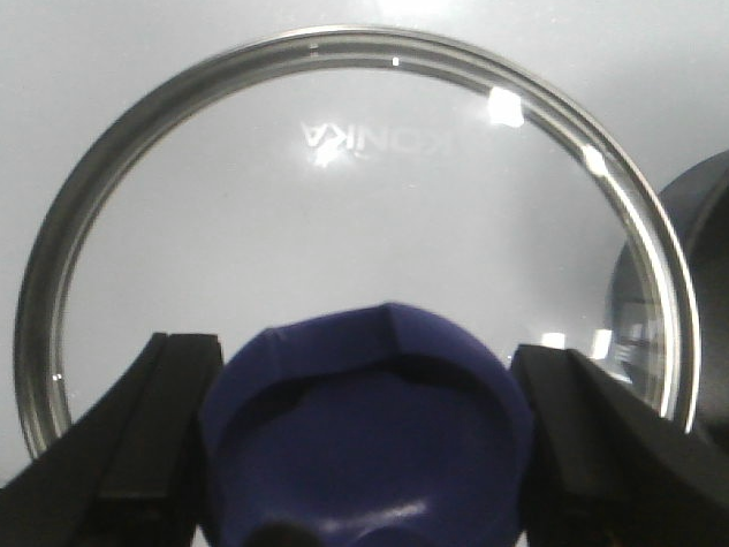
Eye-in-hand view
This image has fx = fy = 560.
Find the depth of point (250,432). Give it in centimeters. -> 8.8 cm
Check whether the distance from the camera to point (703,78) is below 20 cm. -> no
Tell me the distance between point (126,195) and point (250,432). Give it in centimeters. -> 25.4 cm
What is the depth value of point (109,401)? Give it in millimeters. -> 87 mm
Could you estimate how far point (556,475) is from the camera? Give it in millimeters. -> 82 mm
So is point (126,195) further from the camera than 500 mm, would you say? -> no
